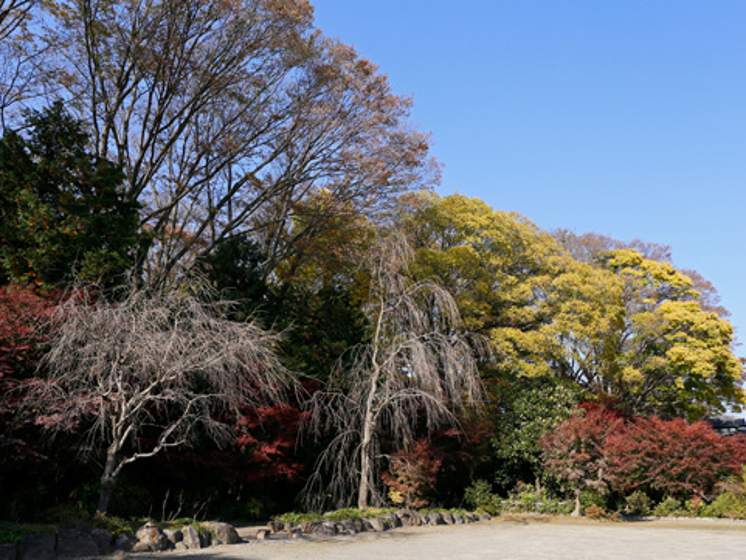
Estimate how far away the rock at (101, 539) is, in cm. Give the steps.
Opposite edges: (101, 528), (101, 555)
True size ≈ 33.2 cm
Apparent size = 555 − 528 = 27 px
Focal length ≈ 630 px
Distance = focal length × true size / apparent size = 630 × 33.2 / 27 = 774.7 cm
